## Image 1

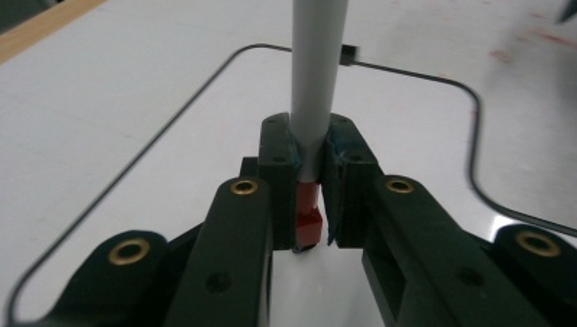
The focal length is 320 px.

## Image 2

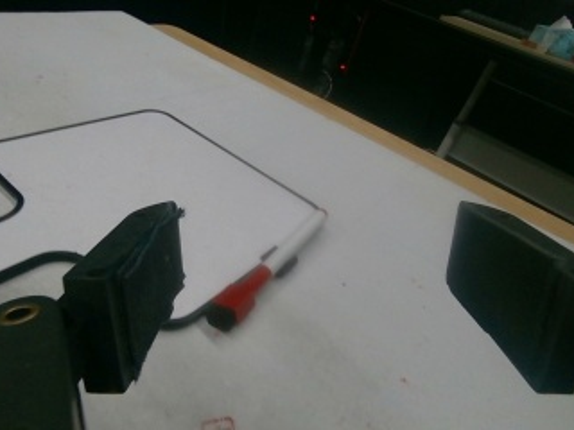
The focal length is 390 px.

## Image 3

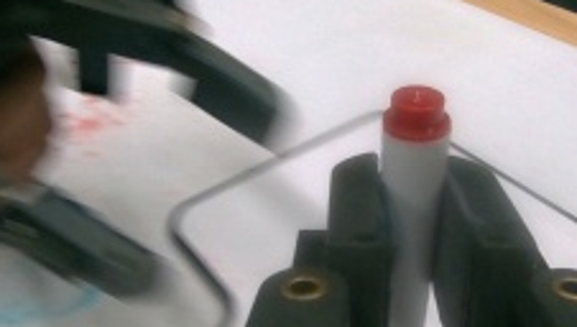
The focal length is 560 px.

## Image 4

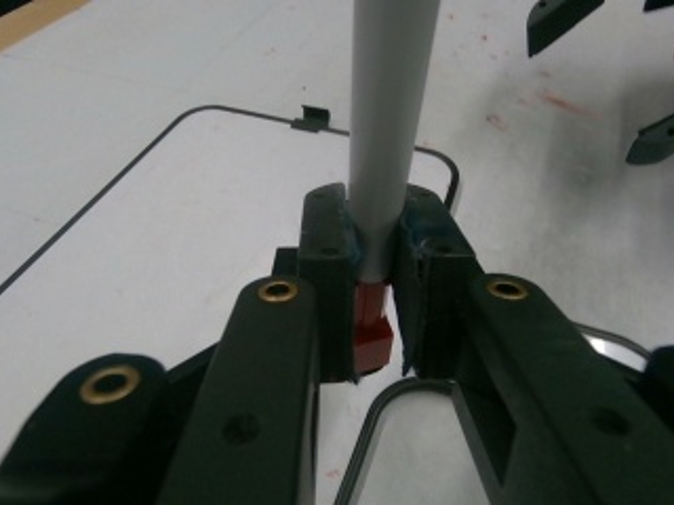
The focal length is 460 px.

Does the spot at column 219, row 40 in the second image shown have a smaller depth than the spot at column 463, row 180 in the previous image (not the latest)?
No
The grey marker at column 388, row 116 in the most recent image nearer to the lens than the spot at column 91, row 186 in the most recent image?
Yes
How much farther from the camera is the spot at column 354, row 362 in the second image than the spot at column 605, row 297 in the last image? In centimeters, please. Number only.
2.8
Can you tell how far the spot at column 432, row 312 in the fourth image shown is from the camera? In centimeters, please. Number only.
7.7
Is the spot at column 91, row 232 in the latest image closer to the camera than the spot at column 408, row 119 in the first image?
No
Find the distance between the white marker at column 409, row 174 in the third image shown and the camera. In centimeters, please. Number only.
9.1
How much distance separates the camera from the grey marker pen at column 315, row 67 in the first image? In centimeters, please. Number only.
8.0
